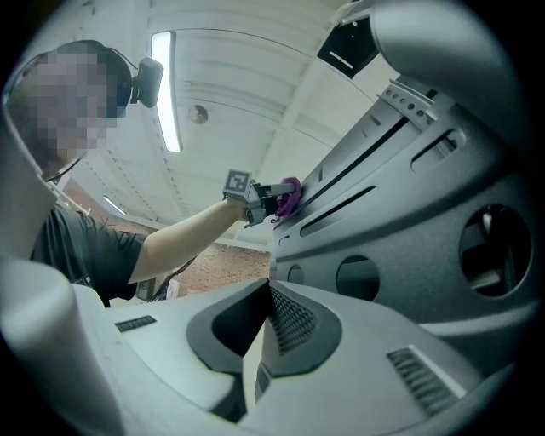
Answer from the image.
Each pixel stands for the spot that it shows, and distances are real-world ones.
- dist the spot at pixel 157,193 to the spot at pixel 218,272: 2.78 m.
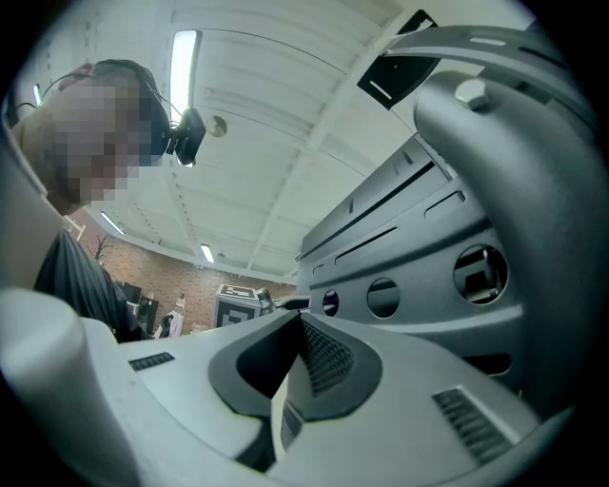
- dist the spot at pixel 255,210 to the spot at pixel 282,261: 1.79 m.
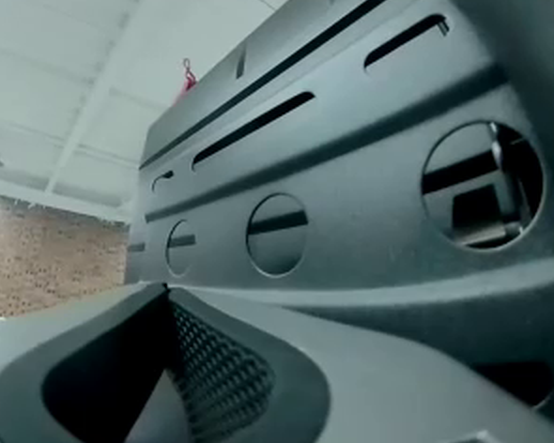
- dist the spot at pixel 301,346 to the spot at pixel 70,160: 3.40 m.
